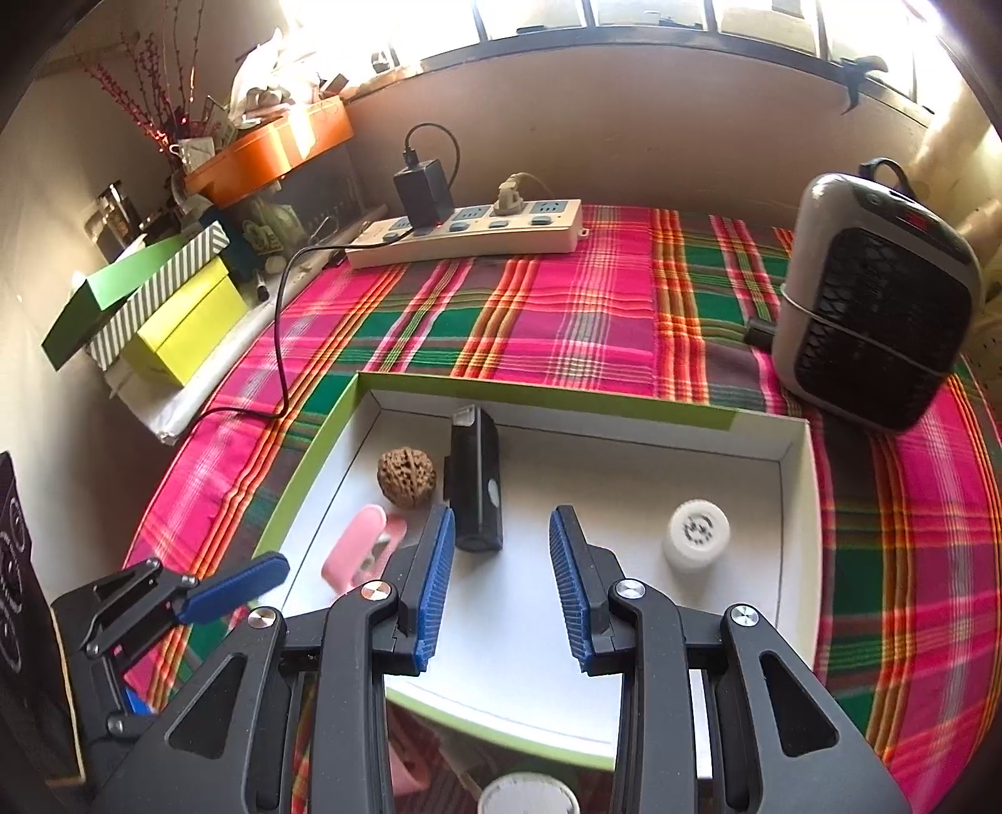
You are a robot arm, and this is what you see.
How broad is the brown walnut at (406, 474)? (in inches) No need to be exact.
1 inch

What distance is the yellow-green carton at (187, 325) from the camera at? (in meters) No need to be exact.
0.34 meters

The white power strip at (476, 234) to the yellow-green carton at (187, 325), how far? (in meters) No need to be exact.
0.36 meters

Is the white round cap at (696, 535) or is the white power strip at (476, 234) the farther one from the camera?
the white power strip

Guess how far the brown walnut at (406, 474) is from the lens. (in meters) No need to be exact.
0.18 meters

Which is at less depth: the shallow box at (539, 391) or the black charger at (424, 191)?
the shallow box

